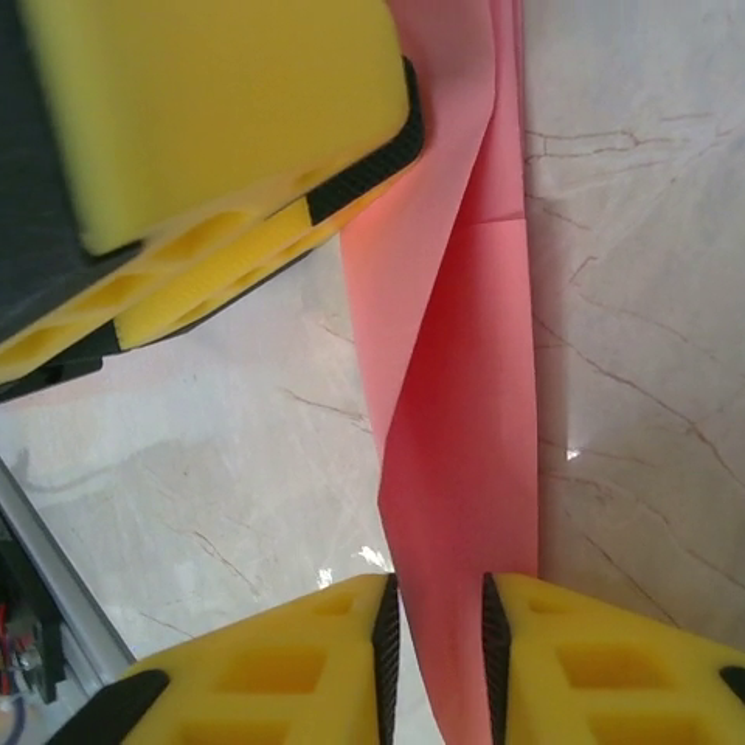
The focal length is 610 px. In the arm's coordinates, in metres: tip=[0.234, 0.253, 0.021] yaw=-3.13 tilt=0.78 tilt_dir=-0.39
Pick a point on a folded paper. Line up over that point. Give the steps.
Folded paper: pixel (463, 373)
Going straight down, the gripper lands at: (481, 579)
Offset right in the image ~ -0.004 m
Offset up in the image ~ 0.034 m
Image right, in the arm's axes = (cos(yaw), sin(yaw)) = (cos(-3.13), sin(-3.13)) = (-1.000, -0.012)
Image up, in the arm's axes = (-sin(yaw), cos(yaw)) = (0.012, -1.000)
Move = offset right * image right + offset up * image up = -0.004 * (-1.000, -0.012) + 0.034 * (0.012, -1.000) = (0.004, -0.034) m
New position = tip + move = (0.234, 0.253) + (0.004, -0.034) = (0.238, 0.219) m
Length of the move = sqrt(0.004**2 + (-0.034)**2) = 0.034 m
Lined up before moving (within 0.02 m)? 0.034 >= 0.02, so no
